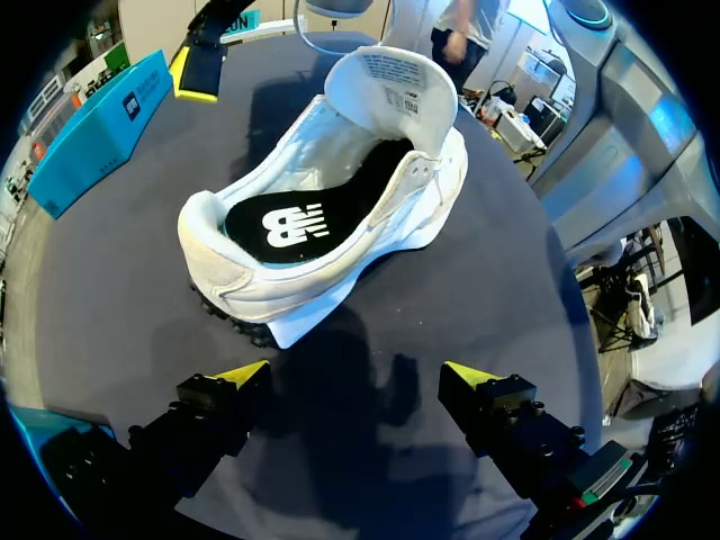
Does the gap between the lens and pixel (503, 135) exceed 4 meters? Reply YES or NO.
NO
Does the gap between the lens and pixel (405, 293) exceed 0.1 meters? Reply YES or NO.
YES
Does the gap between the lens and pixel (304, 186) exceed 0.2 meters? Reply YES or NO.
NO
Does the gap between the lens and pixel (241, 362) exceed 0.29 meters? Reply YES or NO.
NO
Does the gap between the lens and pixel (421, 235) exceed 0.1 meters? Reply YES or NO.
YES
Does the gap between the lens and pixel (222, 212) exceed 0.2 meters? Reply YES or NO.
NO
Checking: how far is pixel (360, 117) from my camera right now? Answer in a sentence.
In camera coordinates, pixel (360, 117) has a depth of 0.129 meters.
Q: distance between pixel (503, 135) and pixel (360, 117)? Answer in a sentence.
The straight-line distance between pixel (503, 135) and pixel (360, 117) is 2.343 meters.
